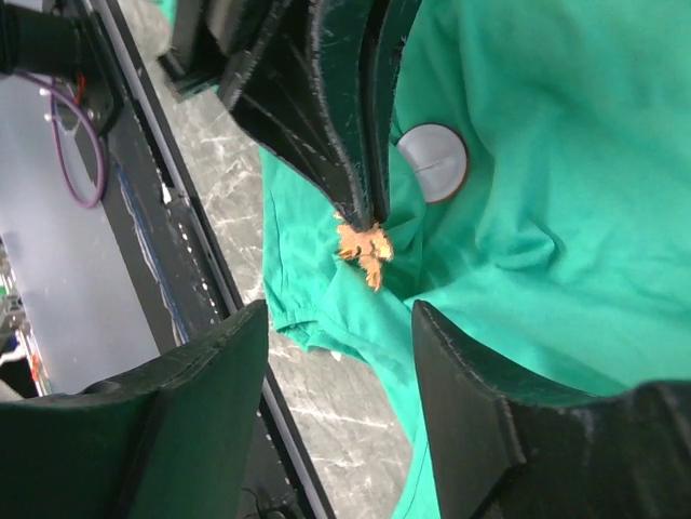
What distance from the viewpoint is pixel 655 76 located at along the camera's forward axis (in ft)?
0.553

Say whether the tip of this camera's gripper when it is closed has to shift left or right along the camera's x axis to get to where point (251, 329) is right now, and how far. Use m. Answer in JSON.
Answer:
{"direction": "left", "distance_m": 0.025}

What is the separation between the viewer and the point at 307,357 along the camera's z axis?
31.6 centimetres

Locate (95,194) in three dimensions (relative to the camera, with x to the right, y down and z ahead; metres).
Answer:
(-0.289, -0.071, 0.471)

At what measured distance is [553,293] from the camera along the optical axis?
180 millimetres

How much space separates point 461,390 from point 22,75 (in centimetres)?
55.4

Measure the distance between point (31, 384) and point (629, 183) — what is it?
93.1 centimetres

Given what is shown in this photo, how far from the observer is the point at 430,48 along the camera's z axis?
21.8 centimetres

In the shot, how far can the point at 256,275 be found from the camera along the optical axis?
0.340 metres

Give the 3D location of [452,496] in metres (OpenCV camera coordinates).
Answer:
(0.021, 0.051, 0.090)

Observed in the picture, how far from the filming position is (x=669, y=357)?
16.1 cm

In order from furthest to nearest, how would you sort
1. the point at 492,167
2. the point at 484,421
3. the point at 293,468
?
1. the point at 293,468
2. the point at 492,167
3. the point at 484,421

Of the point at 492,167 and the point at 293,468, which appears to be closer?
the point at 492,167

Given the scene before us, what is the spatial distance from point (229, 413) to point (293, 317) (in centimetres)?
20.1

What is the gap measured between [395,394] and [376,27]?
19.5cm

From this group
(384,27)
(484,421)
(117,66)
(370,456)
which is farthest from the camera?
(117,66)

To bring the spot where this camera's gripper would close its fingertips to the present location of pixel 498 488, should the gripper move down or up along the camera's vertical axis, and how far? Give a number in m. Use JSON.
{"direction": "down", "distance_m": 0.018}

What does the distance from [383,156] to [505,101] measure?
7.2 cm

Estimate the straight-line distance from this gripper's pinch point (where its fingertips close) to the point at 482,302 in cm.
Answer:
7.5

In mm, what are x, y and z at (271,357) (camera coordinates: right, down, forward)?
(-66, 80, 341)

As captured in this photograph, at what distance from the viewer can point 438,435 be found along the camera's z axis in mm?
103

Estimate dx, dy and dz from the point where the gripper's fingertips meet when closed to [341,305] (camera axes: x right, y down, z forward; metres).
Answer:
(-0.001, 0.007, 0.073)

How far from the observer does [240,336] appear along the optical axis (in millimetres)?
113

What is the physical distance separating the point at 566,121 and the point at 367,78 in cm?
10.2

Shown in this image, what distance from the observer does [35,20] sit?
1.359ft

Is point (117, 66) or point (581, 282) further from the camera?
point (117, 66)
